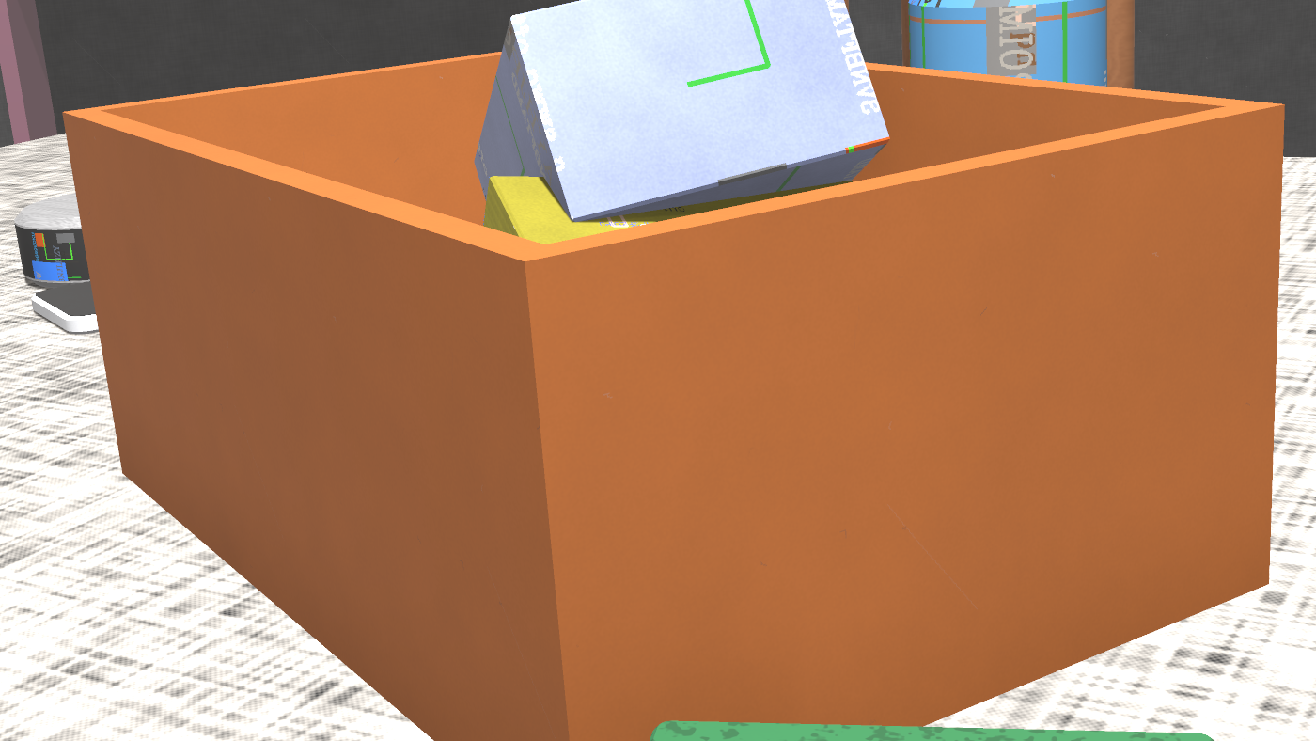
Between pixel <697, 738> and the box at <679, 102>, the distance is 169 millimetres.
Seen from the camera, the box at <679, 102> lies at a depth of 426 millimetres.
In this image, the depth of pixel <697, 738> is roughly 318 millimetres.
Between pixel <1156, 283> and pixel <1091, 739>, the one that lies farther from the camera is pixel <1156, 283>.
From the viewpoint of this photo, pixel <810, 29> is 436 millimetres away.
